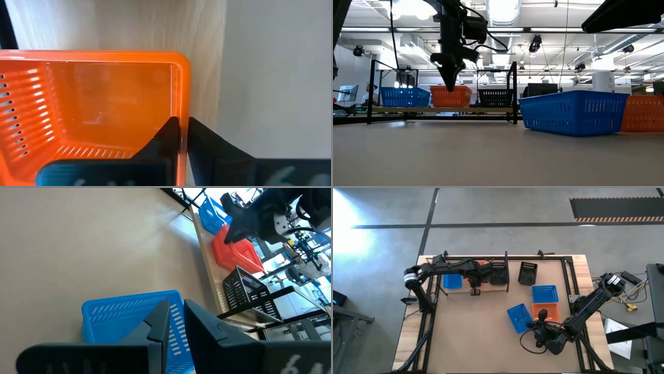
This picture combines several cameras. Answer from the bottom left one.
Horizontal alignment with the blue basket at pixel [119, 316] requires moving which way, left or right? left
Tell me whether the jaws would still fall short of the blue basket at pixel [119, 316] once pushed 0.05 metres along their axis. Yes
